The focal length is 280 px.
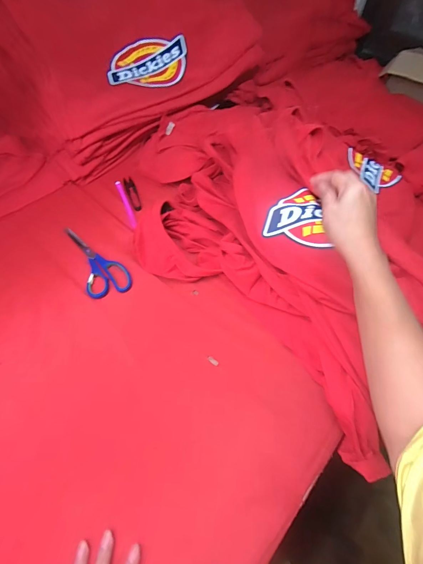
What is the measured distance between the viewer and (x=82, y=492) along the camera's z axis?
388 mm

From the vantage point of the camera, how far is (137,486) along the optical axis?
0.394m

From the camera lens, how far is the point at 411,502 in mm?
235

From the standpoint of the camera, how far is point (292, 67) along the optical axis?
2.838 ft

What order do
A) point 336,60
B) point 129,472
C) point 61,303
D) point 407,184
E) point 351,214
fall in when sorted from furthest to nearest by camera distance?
1. point 336,60
2. point 407,184
3. point 61,303
4. point 129,472
5. point 351,214

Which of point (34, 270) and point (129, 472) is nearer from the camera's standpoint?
point (129, 472)

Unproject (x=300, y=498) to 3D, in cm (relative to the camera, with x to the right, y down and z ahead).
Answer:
(12.0, 29.1, 38.0)

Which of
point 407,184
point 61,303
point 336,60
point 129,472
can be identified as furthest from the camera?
point 336,60

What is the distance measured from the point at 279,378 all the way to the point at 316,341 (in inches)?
3.33

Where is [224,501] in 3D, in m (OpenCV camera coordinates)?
(0.017, 0.301, 0.389)

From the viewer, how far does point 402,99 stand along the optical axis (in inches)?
30.41

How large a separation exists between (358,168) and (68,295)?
65.5 centimetres

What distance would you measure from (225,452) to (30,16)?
2.770 ft

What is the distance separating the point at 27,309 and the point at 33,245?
0.419ft

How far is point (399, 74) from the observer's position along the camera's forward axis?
2.491ft

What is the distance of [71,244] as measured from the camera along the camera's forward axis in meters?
0.541

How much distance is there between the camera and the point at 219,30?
0.688 m

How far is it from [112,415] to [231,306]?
254mm

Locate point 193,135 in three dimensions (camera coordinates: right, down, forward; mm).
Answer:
(-42, -334, 647)

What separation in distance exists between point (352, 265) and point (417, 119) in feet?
2.208

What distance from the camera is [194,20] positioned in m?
0.690

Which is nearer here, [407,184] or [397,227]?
[397,227]

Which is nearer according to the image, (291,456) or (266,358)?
(291,456)
